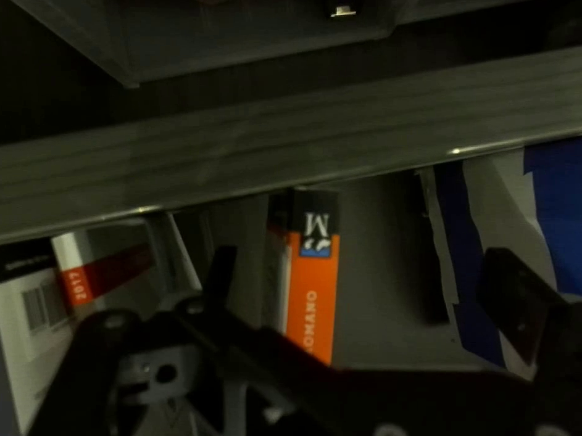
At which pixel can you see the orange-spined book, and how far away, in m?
[314, 280], 0.133 m

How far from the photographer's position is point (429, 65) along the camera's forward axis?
50.8 cm

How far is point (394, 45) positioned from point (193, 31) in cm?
22.0

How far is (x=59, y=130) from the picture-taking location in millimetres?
314

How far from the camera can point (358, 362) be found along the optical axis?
0.50 m

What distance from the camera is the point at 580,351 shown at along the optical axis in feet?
0.31

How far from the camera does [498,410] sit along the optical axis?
0.09m

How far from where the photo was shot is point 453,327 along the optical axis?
0.46 m

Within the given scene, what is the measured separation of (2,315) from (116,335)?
6.3 cm

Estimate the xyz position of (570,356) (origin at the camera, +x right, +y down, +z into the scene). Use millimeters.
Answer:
(57, 28, 94)

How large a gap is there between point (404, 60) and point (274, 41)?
145 mm

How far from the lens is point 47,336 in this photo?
0.518 ft

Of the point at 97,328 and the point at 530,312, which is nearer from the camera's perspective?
the point at 97,328

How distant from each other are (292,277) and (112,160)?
61 mm

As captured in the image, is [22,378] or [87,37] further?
[87,37]

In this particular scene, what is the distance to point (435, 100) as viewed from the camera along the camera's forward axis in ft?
0.44

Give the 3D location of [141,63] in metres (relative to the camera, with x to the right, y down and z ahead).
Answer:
(-0.154, -0.160, 0.465)

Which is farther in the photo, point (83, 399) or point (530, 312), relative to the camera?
point (530, 312)
